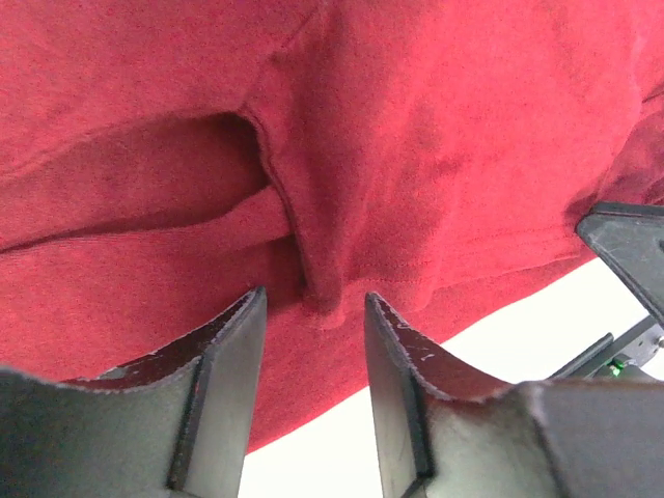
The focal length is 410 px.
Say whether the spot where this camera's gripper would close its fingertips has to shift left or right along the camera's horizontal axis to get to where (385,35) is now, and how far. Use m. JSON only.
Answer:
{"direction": "right", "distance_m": 0.022}

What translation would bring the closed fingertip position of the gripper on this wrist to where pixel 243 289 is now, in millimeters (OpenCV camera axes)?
(-26, -4, -2)

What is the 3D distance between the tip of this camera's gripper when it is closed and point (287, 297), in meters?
0.012

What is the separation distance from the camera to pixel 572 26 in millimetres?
161

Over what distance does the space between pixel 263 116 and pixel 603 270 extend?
0.938ft

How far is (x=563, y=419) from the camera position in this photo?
0.102 ft

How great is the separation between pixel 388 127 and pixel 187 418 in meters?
0.099

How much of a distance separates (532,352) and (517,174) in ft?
0.561

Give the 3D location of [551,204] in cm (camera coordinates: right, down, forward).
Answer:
(11.3, -2.4, 20.6)

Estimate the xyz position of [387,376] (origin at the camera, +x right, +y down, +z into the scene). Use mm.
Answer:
(12, 27, 87)

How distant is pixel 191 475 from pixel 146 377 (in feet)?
0.065

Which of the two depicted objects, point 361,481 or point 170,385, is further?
point 361,481

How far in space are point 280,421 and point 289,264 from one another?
90 millimetres

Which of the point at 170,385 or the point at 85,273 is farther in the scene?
the point at 85,273

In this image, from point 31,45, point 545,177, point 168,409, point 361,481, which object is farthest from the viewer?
point 361,481

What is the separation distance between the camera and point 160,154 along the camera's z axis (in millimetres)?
116

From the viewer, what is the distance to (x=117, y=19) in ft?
0.315

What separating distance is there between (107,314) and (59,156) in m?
0.052

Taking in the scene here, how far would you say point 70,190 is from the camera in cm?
11.0

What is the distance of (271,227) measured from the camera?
5.35 inches

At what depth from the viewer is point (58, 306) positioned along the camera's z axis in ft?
0.398

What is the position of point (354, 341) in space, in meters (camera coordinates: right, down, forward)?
(0.011, 0.042, 0.189)

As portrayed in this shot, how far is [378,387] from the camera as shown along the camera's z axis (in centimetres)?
10.2

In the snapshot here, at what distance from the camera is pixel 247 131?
124 mm

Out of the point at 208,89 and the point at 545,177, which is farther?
the point at 545,177

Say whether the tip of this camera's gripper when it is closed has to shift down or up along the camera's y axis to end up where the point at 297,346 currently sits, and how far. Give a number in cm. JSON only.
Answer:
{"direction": "down", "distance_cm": 2.3}

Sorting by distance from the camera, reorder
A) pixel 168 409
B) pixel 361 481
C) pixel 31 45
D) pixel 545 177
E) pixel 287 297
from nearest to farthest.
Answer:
pixel 168 409 → pixel 31 45 → pixel 287 297 → pixel 545 177 → pixel 361 481
